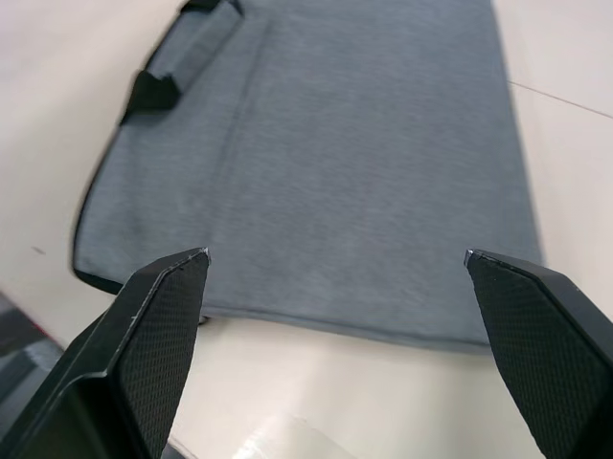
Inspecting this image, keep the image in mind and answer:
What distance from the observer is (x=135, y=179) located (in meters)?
0.224

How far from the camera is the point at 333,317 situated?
0.595ft

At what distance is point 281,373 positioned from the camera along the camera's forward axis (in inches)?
7.71

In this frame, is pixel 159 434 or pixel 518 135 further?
pixel 518 135

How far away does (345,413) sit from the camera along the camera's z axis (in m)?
0.185

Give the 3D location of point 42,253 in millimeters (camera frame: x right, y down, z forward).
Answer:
(-169, 16, 242)

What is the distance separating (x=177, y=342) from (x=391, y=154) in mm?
185

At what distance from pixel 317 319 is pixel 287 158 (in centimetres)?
9.9

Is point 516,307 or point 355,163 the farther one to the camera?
point 355,163

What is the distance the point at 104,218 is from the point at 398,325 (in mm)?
170

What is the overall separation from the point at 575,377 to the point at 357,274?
0.427ft

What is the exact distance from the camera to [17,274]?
0.235 m

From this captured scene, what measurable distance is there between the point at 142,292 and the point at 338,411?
14.8cm

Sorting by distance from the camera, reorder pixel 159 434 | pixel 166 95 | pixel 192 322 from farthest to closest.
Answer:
pixel 166 95 > pixel 192 322 > pixel 159 434

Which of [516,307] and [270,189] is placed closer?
[516,307]

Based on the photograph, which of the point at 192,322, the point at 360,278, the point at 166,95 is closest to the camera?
the point at 192,322

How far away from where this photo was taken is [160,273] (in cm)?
7.6

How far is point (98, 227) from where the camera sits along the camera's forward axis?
8.30 inches

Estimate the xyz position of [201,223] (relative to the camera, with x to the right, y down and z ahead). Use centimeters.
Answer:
(-5.6, -0.3, 20.7)

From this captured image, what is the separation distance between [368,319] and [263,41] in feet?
0.752

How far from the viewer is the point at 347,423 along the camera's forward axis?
182 millimetres

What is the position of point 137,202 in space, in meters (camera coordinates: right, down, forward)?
(-0.096, -0.015, 0.216)

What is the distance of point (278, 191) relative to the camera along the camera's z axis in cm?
21.4
